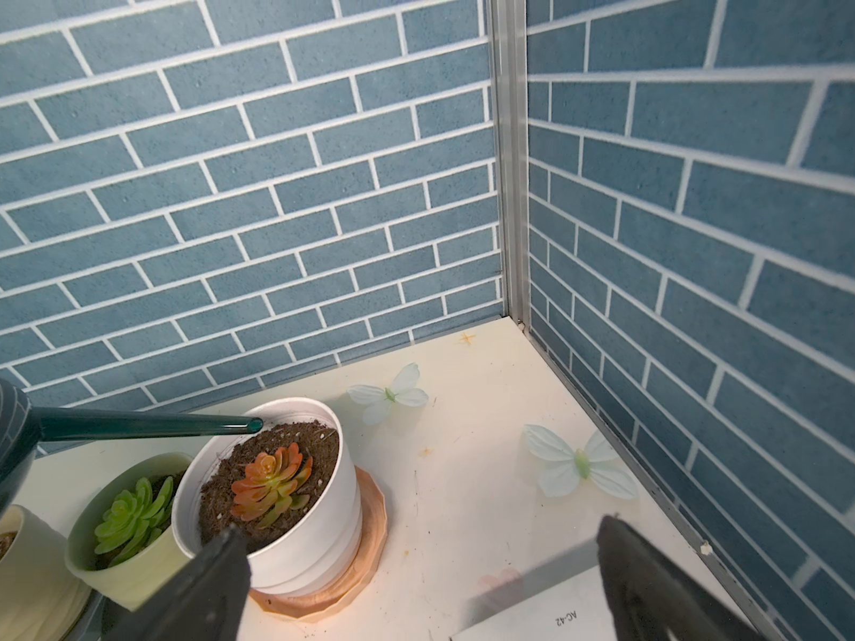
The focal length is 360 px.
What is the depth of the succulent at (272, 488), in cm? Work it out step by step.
Physical size ≈ 4.8 cm
Edge pixels: (256, 458), (285, 510)
Apparent size = √((285 − 256)² + (510 − 458)²) = 60 px
Depth = focal length × physical size ÷ apparent size = 360 × 4.8 ÷ 60 = 28.8 cm
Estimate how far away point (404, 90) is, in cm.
42.1
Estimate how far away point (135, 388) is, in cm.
52.9
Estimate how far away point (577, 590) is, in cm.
24.6
